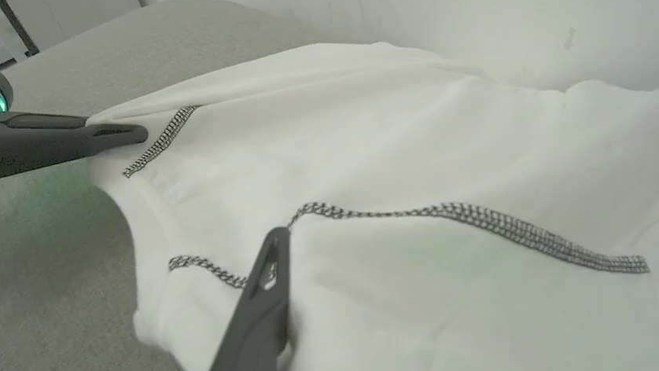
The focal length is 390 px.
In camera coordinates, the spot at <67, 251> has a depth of 8.4 inches.
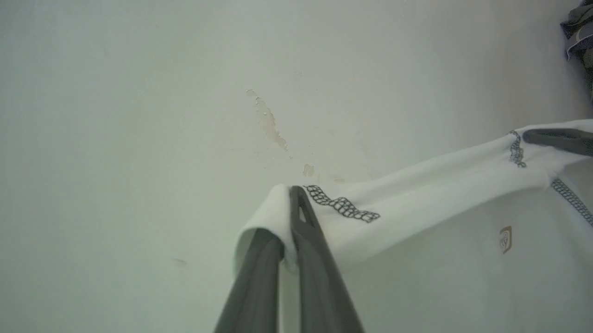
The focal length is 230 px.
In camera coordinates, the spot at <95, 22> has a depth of 8.5 inches.
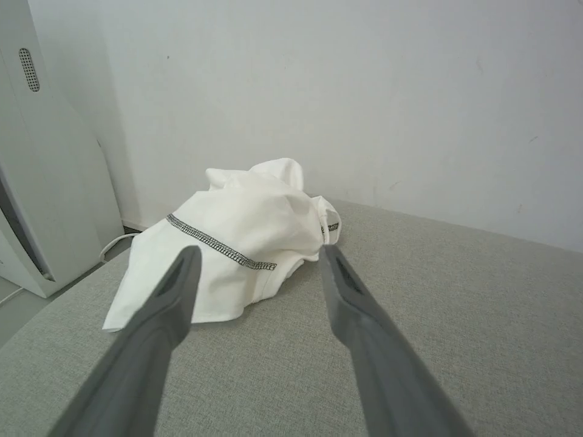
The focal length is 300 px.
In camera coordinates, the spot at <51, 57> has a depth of 32.0 inches.
